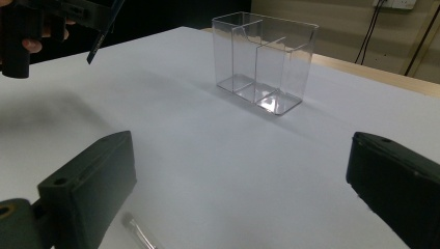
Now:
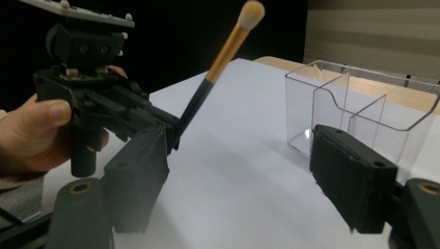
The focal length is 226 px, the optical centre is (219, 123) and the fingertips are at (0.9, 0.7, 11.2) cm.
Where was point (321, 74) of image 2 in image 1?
[243, 23]
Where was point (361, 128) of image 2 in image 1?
[264, 54]
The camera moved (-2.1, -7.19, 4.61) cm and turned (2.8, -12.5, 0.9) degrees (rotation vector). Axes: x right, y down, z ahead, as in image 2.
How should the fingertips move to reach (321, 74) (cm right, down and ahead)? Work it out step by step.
In image 1: (243, 23)
Lens distortion: small
Without the rotation = (243, 23) rotated by (-2.8, 12.5, -0.9) degrees = (292, 31)
Disparity in y = 31 - 74 = -43 px
Pixels from centre = 31 - 123 = -92 px
Depth = (focal length * move down - pixels from centre * move ahead) / disparity = (226 * (-7.19) - (-92) * 4.61) / (-43) = (-1624.94 - (-424.12)) / (-43) = -1200.82 / (-43) = 27.9 cm
Right of the camera: about 12.6 cm
Down from the camera: about -6.2 cm
Offset = (right, down, depth) - fingertips = (12.6, -6.2, 27.9) - (0.9, 0.7, 11.2) = (11.7, -6.9, 16.7) cm
Between the fingers? no
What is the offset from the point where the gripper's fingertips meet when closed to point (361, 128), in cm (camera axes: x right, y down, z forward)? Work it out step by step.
In image 1: (264, 54)
Lens distortion: small
Without the rotation = (264, 54) rotated by (-2.8, 12.5, -0.9) degrees = (316, 60)
Disparity in y = 60 - 128 = -68 px
Pixels from centre = 60 - 123 = -63 px
Depth = (focal length * move down - pixels from centre * move ahead) / disparity = (226 * (-7.19) - (-63) * 4.61) / (-68) = (-1624.94 - (-290.43)) / (-68) = -1334.51 / (-68) = 19.6 cm
Right of the camera = (x - centre x) * depth / focal length = (361 - 219) * 19.6 / 226 = 12.3 cm
Down from the camera = (y - centre y) * depth / focal length = (128 - 123) * 19.6 / 226 = 0.4 cm
Offset = (right, down, depth) - fingertips = (12.3, 0.4, 19.6) - (0.9, 0.7, 11.2) = (11.4, -0.3, 8.4) cm
Between the fingers? no
